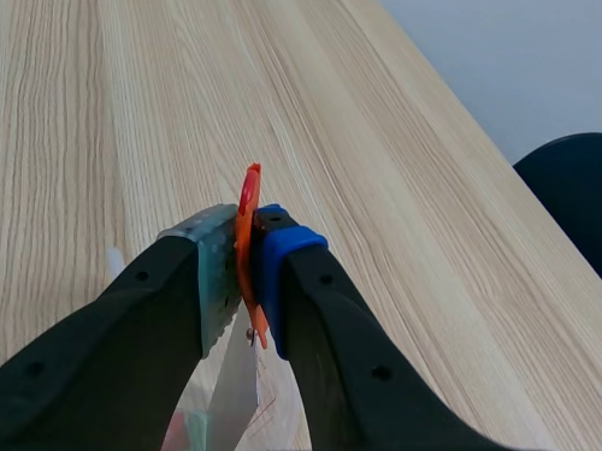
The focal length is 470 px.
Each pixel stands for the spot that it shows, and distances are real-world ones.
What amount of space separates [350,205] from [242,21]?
284 millimetres

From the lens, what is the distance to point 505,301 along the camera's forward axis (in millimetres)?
376

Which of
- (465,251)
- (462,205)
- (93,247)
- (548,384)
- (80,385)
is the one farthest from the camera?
(462,205)

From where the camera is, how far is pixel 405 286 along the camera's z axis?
35.8 cm

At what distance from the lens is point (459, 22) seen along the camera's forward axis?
677 millimetres

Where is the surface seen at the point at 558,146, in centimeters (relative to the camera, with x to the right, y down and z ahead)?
(26.3, -8.2, 48.2)

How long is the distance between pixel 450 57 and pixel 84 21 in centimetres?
51.7

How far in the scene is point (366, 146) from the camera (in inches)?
17.83

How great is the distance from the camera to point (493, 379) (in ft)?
1.076

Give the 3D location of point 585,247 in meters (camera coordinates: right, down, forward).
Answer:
(0.276, 0.021, 0.458)

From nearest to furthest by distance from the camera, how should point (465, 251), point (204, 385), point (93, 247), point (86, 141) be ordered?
1. point (204, 385)
2. point (93, 247)
3. point (86, 141)
4. point (465, 251)

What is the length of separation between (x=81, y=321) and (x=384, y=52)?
1.891ft

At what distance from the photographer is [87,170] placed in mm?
345

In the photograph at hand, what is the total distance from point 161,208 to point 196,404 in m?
0.144

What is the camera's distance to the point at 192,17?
1.692 feet

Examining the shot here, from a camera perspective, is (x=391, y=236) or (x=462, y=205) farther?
(x=462, y=205)

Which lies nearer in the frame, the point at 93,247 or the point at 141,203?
the point at 93,247

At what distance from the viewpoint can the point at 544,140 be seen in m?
0.763

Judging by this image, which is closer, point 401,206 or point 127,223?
point 127,223

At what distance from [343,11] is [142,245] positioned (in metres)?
0.460

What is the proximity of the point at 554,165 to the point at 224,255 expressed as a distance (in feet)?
1.527

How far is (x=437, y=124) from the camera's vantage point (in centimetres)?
51.1

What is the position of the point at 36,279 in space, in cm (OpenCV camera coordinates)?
(-16.1, 3.3, 28.3)
